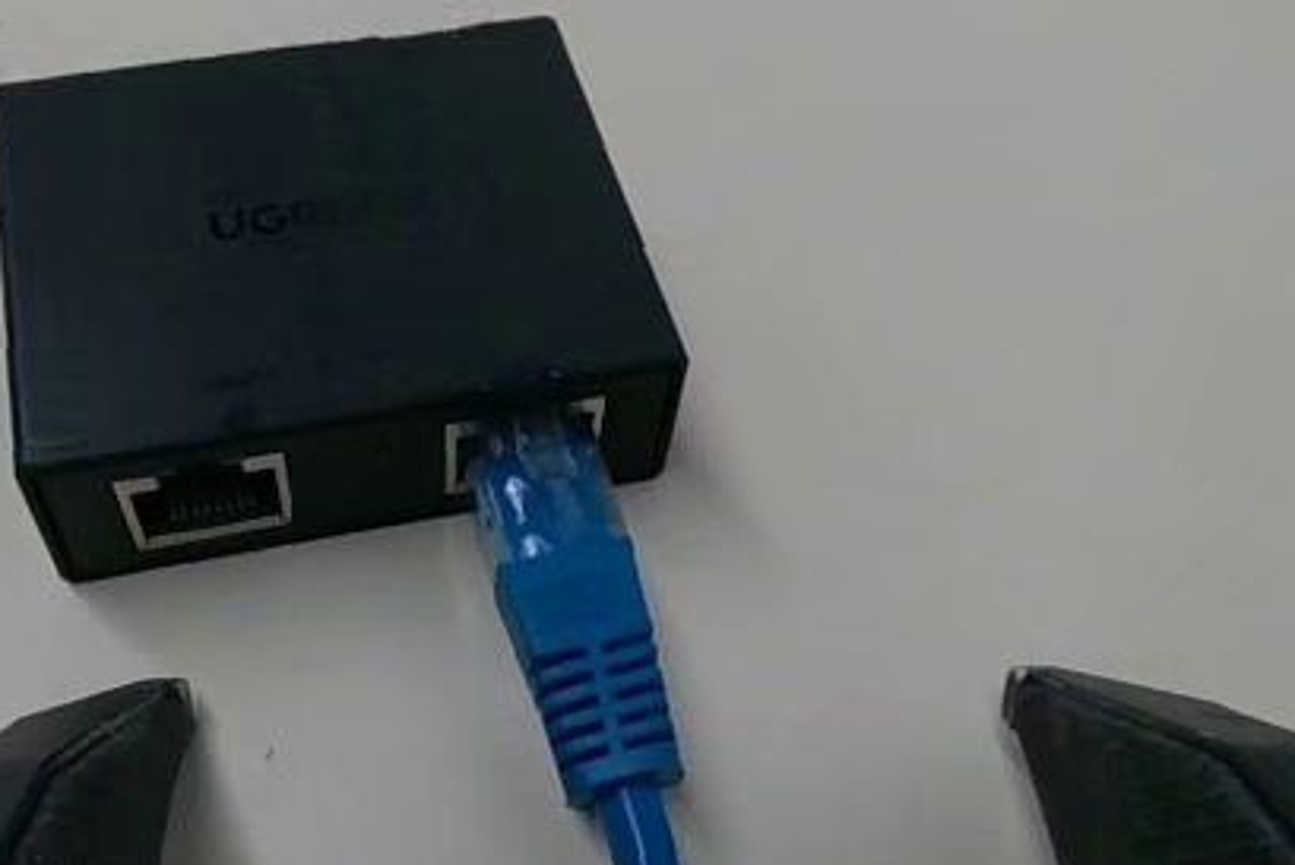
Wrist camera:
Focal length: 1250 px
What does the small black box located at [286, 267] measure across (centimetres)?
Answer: Approximately 5.4 centimetres.
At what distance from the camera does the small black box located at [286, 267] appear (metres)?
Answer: Approximately 0.107 metres.
